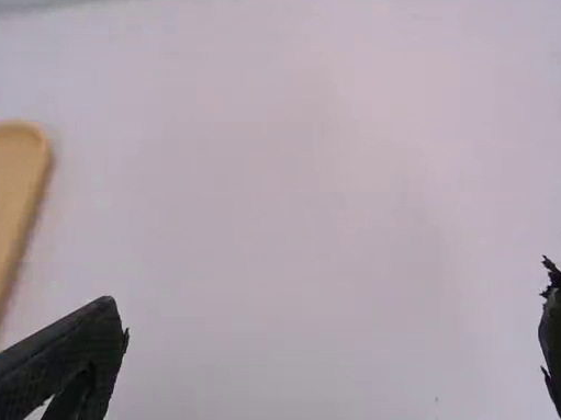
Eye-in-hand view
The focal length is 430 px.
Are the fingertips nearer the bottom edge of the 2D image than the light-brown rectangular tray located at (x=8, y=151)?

Yes.

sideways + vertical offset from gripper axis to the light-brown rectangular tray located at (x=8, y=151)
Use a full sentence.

The in-plane displacement from the gripper axis to the light-brown rectangular tray located at (x=8, y=151) amounts to 20.9 cm left and 4.3 cm down.

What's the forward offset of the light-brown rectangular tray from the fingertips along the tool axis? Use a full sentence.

In the pointing direction, the distance still to close between the jaws and the light-brown rectangular tray is 18.0 cm.

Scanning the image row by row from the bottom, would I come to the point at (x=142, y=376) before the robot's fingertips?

Yes.

